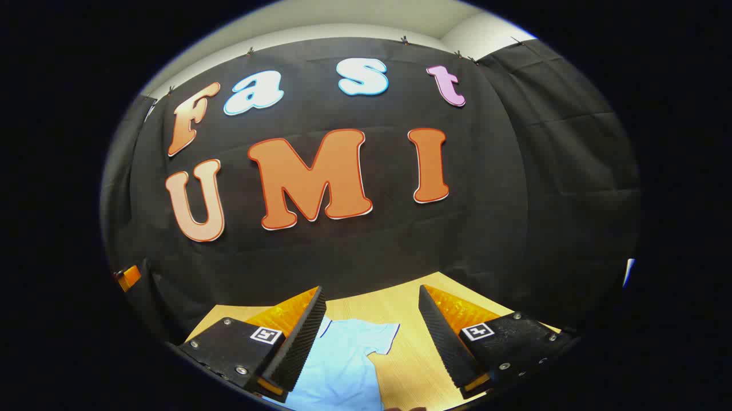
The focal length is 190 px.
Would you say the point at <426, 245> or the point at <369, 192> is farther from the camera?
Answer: The point at <426, 245>
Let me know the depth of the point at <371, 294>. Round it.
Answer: Approximately 63 centimetres
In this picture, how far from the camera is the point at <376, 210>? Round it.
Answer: Approximately 58 centimetres
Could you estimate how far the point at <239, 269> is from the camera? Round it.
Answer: Approximately 51 centimetres
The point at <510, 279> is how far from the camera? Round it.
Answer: Approximately 51 centimetres
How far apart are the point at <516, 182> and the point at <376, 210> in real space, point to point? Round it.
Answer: Approximately 55 centimetres
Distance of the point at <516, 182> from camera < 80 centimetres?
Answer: Yes
